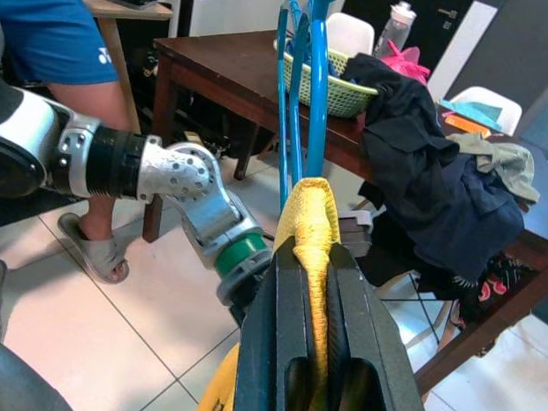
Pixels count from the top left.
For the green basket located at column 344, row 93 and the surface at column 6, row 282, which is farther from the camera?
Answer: The surface at column 6, row 282 is further.
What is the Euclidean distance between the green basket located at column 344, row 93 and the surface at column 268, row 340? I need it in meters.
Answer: 0.659 m or so.
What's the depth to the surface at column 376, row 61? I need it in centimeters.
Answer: The camera is 76.2 cm from the surface at column 376, row 61.
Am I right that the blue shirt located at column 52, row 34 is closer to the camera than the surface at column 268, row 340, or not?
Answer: no
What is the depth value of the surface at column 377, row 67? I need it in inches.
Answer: I'd say 29.0 in.
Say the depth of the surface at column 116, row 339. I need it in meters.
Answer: About 0.897 m.
